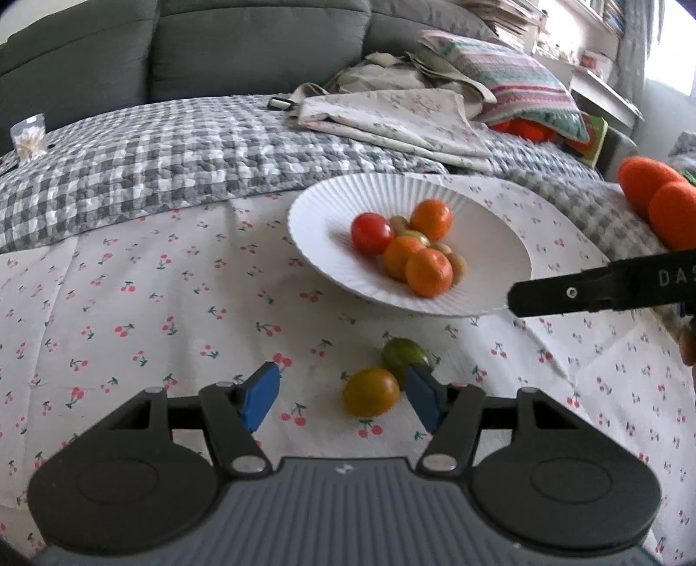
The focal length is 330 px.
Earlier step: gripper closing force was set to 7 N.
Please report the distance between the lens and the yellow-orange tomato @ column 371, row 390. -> 0.17 m
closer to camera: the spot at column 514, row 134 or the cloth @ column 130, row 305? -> The cloth @ column 130, row 305
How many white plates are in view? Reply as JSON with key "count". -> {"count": 1}
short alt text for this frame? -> Gripper reaching for small fruits near a white plate
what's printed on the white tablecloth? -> It has a scattered print of small red cherries.
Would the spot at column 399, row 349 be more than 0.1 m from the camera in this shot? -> Yes
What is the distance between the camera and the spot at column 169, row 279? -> 0.24 m
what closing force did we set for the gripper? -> 7 N
